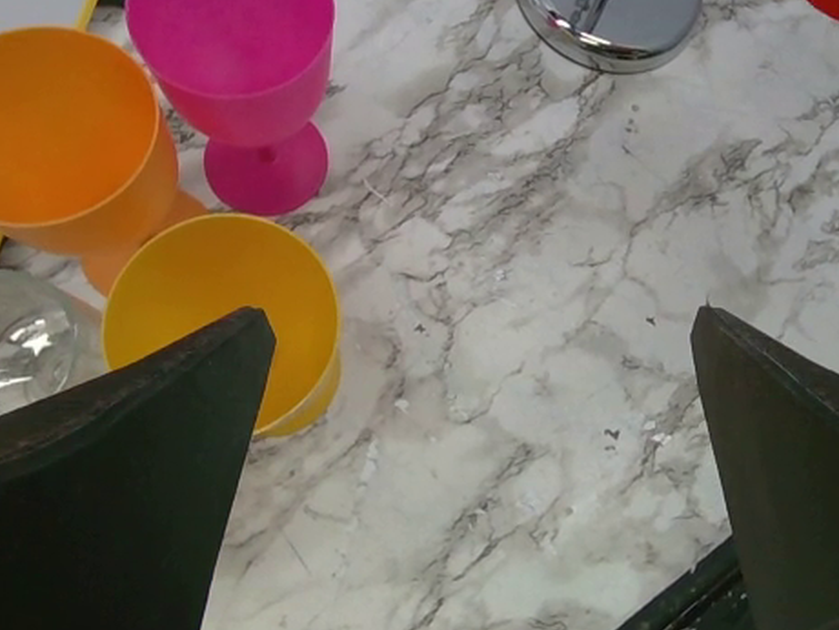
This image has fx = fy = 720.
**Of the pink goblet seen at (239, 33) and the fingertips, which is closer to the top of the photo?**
The pink goblet seen at (239, 33) is nearer the top of the photo than the fingertips.

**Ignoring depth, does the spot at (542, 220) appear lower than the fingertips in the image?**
No.

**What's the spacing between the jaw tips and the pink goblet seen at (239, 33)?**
Around 26.6 centimeters to the pink goblet seen at (239, 33).

